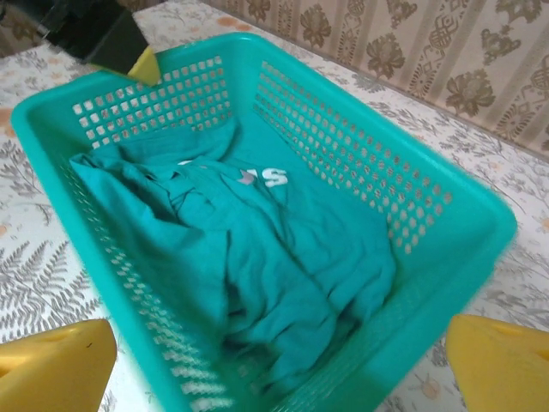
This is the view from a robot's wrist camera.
Point to the t-shirt. It may not be in the frame, in which case answer "skip".

(x=274, y=249)

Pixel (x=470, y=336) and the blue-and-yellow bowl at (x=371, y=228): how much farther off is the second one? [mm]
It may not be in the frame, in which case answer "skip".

skip

